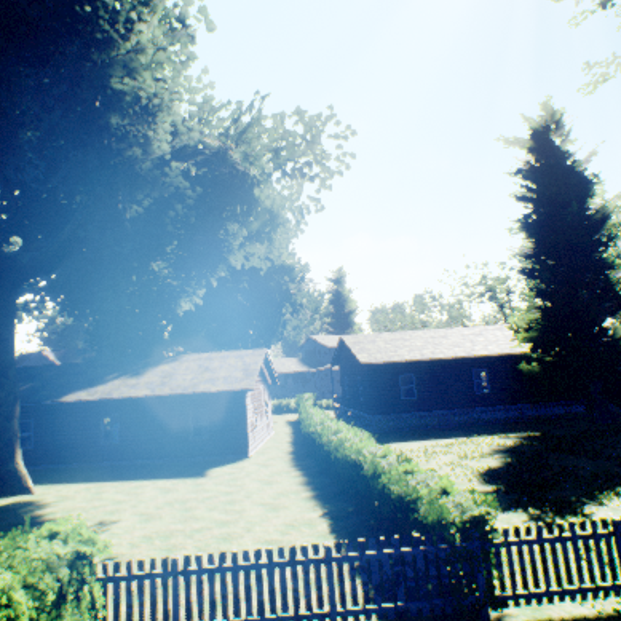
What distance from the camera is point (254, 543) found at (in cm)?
1364

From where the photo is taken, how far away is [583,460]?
22.0m

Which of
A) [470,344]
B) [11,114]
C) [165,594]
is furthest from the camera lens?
[470,344]

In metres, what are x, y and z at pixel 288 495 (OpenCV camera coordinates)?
(-0.89, 6.39, 18.64)

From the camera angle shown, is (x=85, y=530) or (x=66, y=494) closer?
(x=85, y=530)

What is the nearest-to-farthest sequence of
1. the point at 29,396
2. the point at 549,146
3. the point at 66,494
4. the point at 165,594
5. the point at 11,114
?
1. the point at 165,594
2. the point at 11,114
3. the point at 66,494
4. the point at 29,396
5. the point at 549,146

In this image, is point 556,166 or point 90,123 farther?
point 556,166

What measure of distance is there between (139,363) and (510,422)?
24.5 meters

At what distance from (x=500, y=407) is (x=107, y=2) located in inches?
1284

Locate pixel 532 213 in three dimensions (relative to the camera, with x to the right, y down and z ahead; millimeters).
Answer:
(13440, -6168, 32227)

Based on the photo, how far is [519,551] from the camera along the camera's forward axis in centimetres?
944

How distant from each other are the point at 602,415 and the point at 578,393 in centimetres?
185

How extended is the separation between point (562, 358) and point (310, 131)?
22740 mm

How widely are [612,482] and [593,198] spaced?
780 inches

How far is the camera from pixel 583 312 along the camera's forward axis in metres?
32.5

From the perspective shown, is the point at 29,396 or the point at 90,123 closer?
the point at 90,123

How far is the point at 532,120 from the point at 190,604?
35599 millimetres

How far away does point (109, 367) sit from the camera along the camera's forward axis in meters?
31.6

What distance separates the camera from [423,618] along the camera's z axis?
9.37 metres

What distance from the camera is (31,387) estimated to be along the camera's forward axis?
29.3 metres

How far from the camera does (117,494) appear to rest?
66.8 ft

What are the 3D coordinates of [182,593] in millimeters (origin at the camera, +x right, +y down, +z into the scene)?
(-2651, 5665, 10750)

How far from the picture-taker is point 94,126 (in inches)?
654
